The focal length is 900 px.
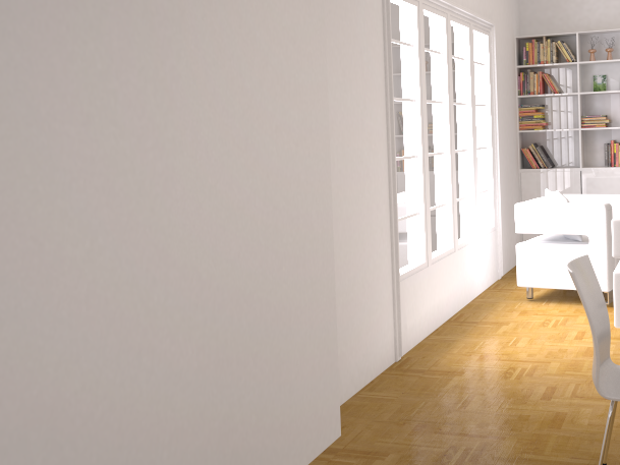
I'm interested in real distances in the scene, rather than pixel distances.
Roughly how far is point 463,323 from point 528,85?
3904 mm

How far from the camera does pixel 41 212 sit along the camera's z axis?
2.47m

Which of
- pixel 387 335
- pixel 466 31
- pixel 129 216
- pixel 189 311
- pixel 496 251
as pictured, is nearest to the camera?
pixel 129 216

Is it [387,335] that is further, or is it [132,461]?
[387,335]

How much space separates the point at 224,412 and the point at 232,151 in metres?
0.98

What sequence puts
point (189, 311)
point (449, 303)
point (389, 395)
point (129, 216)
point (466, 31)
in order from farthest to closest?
point (466, 31), point (449, 303), point (389, 395), point (189, 311), point (129, 216)

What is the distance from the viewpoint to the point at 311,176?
4.15m

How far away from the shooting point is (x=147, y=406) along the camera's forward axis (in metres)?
2.95

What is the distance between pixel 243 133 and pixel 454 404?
2174 mm

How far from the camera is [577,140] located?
9905 mm

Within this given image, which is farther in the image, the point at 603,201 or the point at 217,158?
the point at 603,201

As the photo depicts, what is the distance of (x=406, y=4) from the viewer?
623 centimetres

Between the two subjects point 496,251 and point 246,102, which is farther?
point 496,251

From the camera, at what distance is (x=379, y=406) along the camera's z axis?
4957mm

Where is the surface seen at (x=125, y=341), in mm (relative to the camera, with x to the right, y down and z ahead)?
(-569, 335, 2838)

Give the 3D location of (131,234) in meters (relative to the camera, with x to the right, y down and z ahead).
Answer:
(-0.56, 0.00, 2.86)

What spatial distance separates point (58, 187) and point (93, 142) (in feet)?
0.67

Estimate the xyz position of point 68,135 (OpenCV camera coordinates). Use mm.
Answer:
(-684, -275, 2564)

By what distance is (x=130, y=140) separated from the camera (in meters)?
2.84

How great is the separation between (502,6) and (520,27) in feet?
3.36

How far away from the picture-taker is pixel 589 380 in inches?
208

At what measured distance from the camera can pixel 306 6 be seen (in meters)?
4.10

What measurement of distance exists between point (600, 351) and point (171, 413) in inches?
69.1
